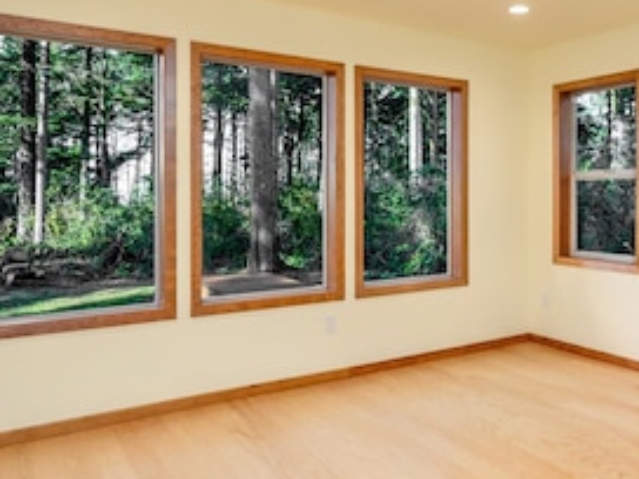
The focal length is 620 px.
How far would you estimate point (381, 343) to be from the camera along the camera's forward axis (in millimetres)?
4474

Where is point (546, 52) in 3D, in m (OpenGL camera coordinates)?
(1.90, 1.56, -4.74)

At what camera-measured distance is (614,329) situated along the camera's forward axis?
427 cm

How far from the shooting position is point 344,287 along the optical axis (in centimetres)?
432

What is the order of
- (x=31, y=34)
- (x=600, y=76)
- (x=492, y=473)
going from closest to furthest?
(x=492, y=473) < (x=31, y=34) < (x=600, y=76)

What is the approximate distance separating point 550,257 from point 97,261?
10.7ft

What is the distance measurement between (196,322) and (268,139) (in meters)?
1.25

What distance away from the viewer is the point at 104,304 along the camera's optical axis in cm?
385

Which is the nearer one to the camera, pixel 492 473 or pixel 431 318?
pixel 492 473

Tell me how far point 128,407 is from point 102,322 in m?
0.50

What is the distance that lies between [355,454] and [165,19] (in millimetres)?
2602

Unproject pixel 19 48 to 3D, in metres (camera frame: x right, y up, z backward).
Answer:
(-1.55, 1.05, -3.59)

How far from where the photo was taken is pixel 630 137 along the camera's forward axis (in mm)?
4156

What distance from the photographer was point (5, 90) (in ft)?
11.8

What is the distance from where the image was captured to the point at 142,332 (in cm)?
378

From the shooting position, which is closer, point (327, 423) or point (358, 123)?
point (327, 423)

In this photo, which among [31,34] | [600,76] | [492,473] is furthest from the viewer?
[600,76]

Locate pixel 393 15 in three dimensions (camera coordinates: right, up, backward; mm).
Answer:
(528, 1540, -4062)

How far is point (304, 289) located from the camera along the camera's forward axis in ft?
14.1

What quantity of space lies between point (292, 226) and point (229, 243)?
1.50 feet

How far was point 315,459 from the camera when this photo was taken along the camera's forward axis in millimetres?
3092

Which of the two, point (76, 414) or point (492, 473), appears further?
point (76, 414)

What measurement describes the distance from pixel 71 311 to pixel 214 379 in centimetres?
88
